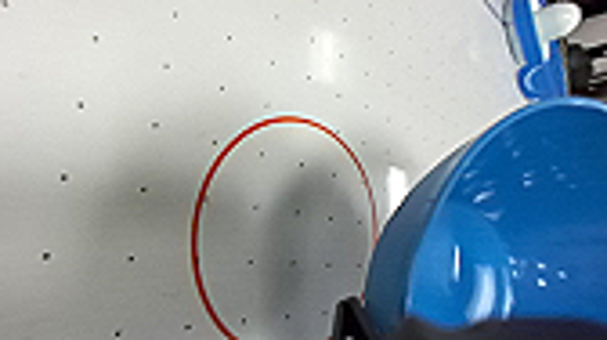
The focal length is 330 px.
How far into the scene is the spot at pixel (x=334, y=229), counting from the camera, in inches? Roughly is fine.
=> ~7 inches
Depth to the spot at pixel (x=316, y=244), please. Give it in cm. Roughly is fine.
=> ~18 centimetres
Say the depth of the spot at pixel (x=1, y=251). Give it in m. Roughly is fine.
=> ~0.10 metres
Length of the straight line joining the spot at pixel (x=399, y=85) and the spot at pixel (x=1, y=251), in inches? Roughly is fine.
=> ~10 inches
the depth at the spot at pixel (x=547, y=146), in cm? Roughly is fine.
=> ~14 centimetres
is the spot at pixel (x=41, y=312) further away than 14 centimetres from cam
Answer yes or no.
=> No
